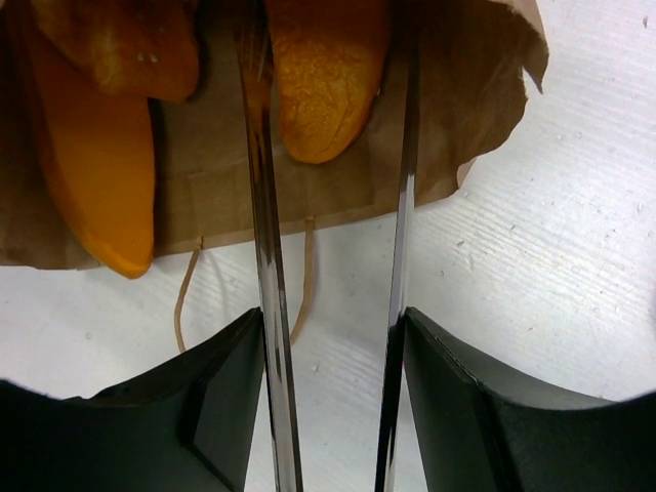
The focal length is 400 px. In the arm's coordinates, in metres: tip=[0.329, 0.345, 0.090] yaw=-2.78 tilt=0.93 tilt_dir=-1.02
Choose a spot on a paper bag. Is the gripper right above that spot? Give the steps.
Paper bag: pixel (201, 128)
Going straight down, the gripper lands at: (369, 288)
Gap right in the picture ≈ -0.100 m
Gap up in the picture ≈ 0.097 m
Picture right, in the arm's axes = (cos(yaw), sin(yaw)) = (cos(-2.78), sin(-2.78)) = (-0.935, -0.354)
Picture up, in the arm's axes = (-sin(yaw), cos(yaw)) = (0.354, -0.935)
Move = gap right · picture right + gap up · picture up = -0.100 · (-0.935, -0.354) + 0.097 · (0.354, -0.935) = (0.128, -0.055) m
Target = tip + move = (0.329, 0.345) + (0.128, -0.055) = (0.457, 0.290) m
Distance to move = √(0.128² + (-0.055)²) = 0.139 m
Lined up (within 0.02 m)? 0.139 ≥ 0.02, so no
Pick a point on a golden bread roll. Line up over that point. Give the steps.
Golden bread roll: pixel (329, 43)
Going straight down, the gripper lands at: (369, 288)
Gap right in the picture ≈ -0.010 m
Gap up in the picture ≈ 0.116 m
Picture right, in the arm's axes = (cos(yaw), sin(yaw)) = (cos(-2.78), sin(-2.78)) = (-0.935, -0.354)
Picture up, in the arm's axes = (-sin(yaw), cos(yaw)) = (0.354, -0.935)
Move = gap right · picture right + gap up · picture up = -0.010 · (-0.935, -0.354) + 0.116 · (0.354, -0.935) = (0.050, -0.105) m
Target = tip + move = (0.329, 0.345) + (0.050, -0.105) = (0.379, 0.240) m
Distance to move = √(0.050² + (-0.105)²) = 0.116 m
Lined up to begin with (within 0.02 m)? 0.116 ≥ 0.02, so no
